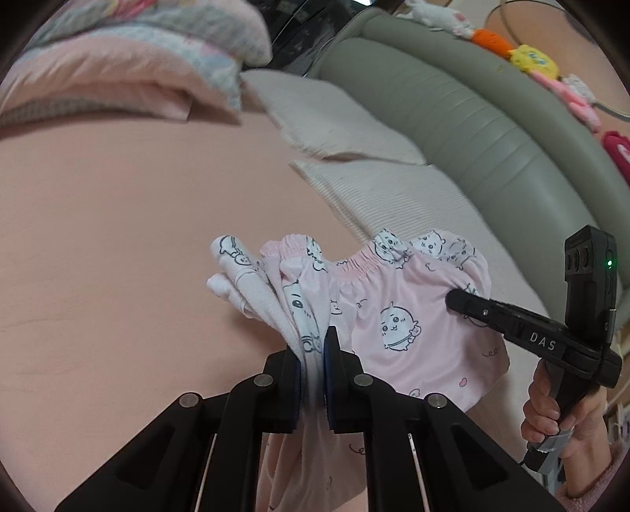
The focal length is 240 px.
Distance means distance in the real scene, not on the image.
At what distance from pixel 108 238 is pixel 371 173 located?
0.450 metres

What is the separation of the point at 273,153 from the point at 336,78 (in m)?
0.818

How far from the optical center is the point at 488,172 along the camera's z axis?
51.4 centimetres

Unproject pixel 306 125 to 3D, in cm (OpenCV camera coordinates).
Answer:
(-0.9, -32.2, 48.9)

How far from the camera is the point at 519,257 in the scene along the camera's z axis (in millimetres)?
475

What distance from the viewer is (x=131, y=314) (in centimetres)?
16.5

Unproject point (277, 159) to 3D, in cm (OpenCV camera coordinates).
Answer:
(-5.8, -19.0, 39.8)

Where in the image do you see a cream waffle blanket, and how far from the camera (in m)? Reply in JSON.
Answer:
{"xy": [394, 197], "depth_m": 0.430}

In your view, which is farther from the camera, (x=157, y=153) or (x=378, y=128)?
(x=378, y=128)

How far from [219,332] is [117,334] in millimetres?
91

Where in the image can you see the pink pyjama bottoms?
[398,315]

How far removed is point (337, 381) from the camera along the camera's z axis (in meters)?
0.080

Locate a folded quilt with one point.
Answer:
[130, 55]

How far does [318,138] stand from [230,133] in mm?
186

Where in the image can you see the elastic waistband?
(356, 266)

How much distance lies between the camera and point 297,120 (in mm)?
499

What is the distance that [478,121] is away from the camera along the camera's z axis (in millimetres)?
510

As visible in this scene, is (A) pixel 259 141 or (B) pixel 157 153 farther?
(A) pixel 259 141

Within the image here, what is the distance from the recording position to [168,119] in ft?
1.123

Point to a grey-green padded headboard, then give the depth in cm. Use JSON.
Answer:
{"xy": [473, 118], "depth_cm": 52.2}

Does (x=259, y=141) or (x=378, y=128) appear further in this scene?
(x=378, y=128)

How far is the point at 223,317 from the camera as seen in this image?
20.5 centimetres

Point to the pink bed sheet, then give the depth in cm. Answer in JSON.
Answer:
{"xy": [118, 256], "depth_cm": 18.4}
